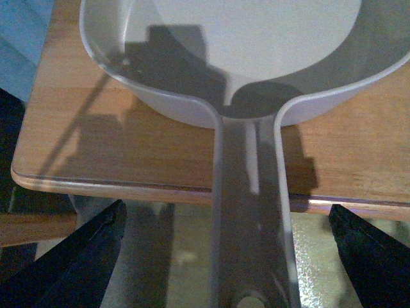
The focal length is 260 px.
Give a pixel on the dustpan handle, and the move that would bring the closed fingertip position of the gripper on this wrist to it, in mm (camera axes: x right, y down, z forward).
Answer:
(250, 192), offset (11, -6, 13)

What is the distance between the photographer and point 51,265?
0.224ft

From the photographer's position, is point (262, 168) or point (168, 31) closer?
point (262, 168)

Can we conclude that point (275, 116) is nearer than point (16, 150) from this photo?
Yes

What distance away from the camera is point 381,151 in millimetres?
176

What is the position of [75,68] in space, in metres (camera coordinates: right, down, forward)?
(-0.107, -0.073, 0.210)

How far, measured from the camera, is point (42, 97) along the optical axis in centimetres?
20.5

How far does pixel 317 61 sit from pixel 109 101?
16.5 centimetres

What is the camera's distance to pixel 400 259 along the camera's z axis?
7.3cm

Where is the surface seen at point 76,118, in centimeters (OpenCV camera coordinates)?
(-10.1, -3.1, 20.0)

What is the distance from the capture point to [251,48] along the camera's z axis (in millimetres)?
202

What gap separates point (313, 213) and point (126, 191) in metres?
0.13

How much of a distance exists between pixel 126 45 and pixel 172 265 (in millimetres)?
593

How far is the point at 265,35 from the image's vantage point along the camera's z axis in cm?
20.3

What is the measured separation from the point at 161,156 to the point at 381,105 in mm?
164

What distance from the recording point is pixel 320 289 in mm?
627

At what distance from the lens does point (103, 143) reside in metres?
0.19
